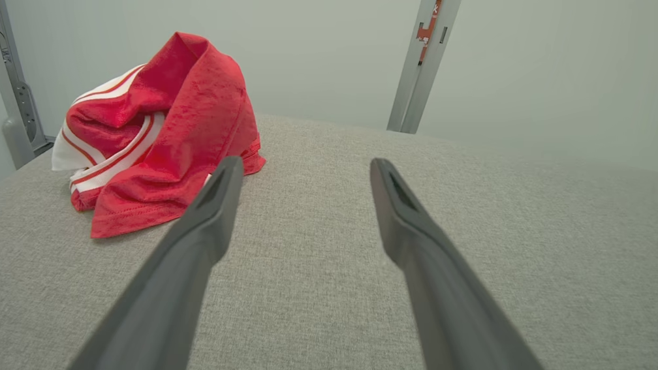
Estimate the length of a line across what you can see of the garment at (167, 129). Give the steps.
Physical span ≈ 16.8 cm
Opposite edges: (70, 186), (244, 85)
Span in pixels = √((244 − 70)² + (186 − 85)²) = 201 px
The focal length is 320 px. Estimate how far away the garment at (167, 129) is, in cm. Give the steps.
Distance from the camera = focal length × physical span ÷ span in pixels = 320 × 16.8 ÷ 201 = 26.7 cm
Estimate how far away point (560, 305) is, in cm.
23.3
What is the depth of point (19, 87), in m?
0.839
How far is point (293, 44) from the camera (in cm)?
72.7
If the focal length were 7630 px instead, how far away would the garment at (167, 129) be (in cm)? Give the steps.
Distance from the camera = focal length × physical span ÷ span in pixels = 7630 × 16.8 ÷ 201 = 637.7 cm
